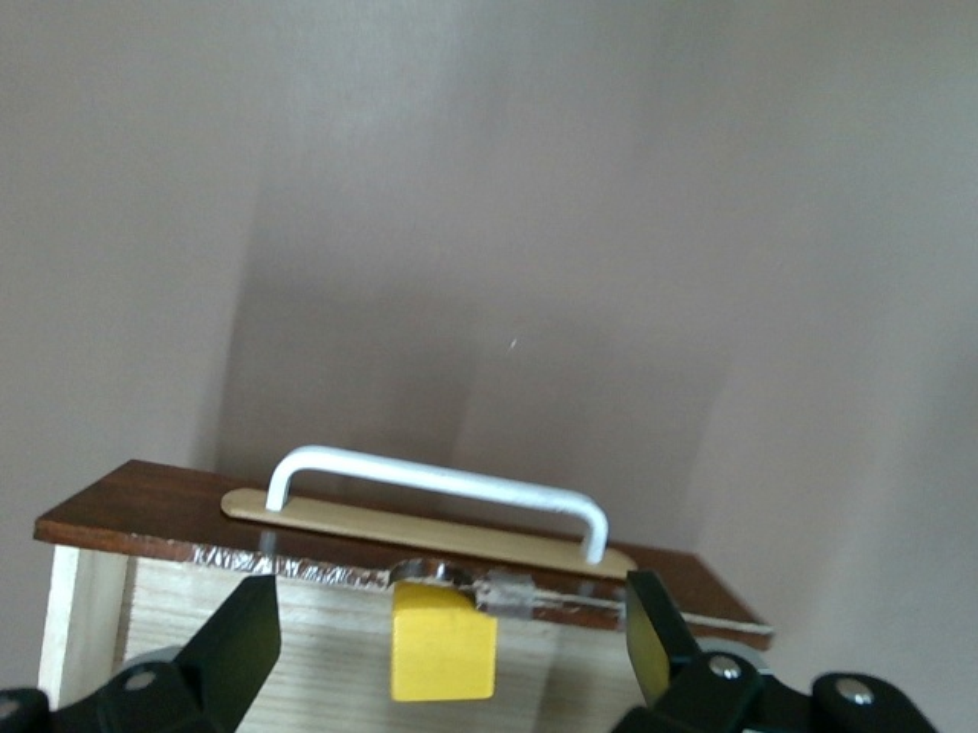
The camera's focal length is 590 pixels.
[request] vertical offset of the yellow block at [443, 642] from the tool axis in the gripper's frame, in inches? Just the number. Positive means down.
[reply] 3.1
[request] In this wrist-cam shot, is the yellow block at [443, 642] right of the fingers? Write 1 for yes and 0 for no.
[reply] 0
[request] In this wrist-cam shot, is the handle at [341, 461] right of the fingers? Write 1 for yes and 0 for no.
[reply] 0
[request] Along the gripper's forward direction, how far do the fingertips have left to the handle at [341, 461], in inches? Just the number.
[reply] 4.4
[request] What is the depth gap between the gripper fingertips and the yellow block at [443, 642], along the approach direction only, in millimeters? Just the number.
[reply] 98
